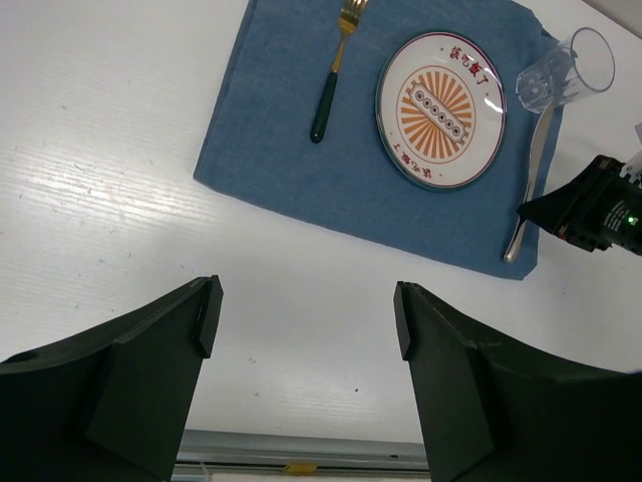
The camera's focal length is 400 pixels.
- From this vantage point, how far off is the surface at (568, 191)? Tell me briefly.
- From the viewpoint of this photo, the surface at (568, 191) is 45.8 cm away.
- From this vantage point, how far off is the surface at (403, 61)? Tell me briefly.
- From the viewpoint of this photo, the surface at (403, 61) is 48.0 cm away.
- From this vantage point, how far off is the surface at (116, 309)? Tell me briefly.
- From the viewpoint of this photo, the surface at (116, 309) is 39.4 cm away.
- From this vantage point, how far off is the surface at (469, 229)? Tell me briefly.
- From the viewpoint of this photo, the surface at (469, 229) is 53.5 cm away.
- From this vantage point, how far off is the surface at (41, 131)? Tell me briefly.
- From the viewpoint of this photo, the surface at (41, 131) is 36.5 cm away.
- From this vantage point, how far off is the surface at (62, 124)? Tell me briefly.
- From the viewpoint of this photo, the surface at (62, 124) is 37.1 cm away.
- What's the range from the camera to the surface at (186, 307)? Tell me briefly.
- The surface at (186, 307) sits 12.3 cm from the camera.
